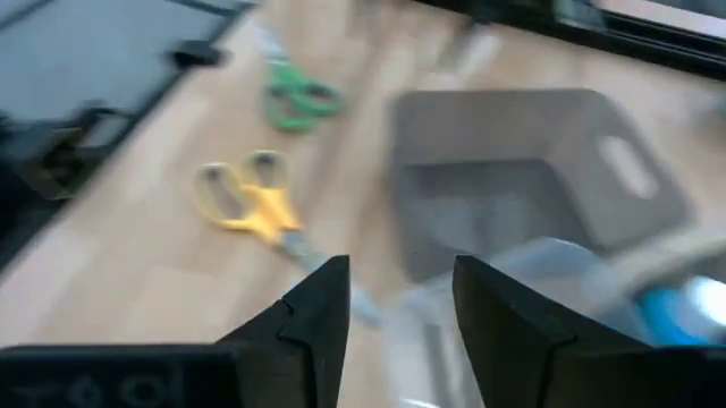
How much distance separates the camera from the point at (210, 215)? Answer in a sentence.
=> Looking through the camera, the point at (210, 215) is about 29.3 centimetres away.
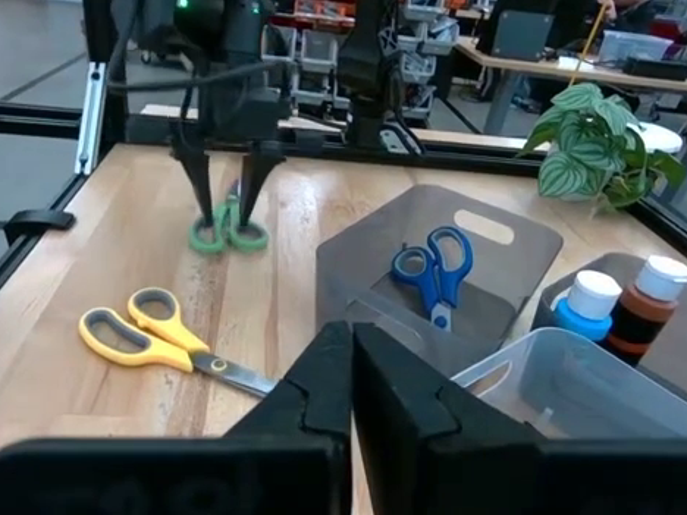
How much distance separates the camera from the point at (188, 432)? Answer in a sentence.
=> Looking through the camera, the point at (188, 432) is about 29.0 centimetres away.
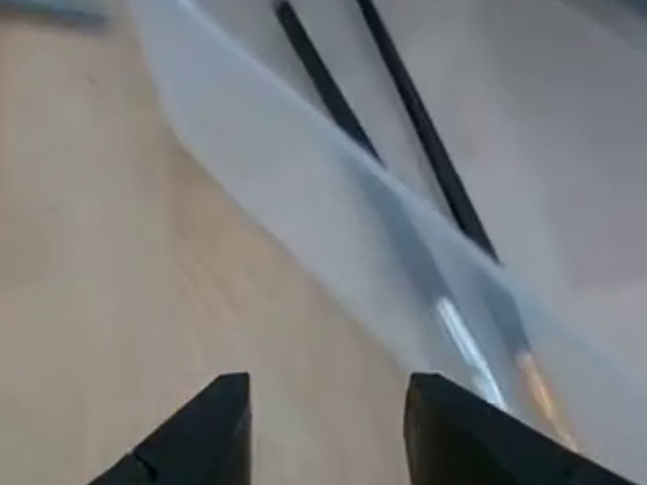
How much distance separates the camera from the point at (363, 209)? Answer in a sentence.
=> Looking through the camera, the point at (363, 209) is about 17.2 centimetres away.
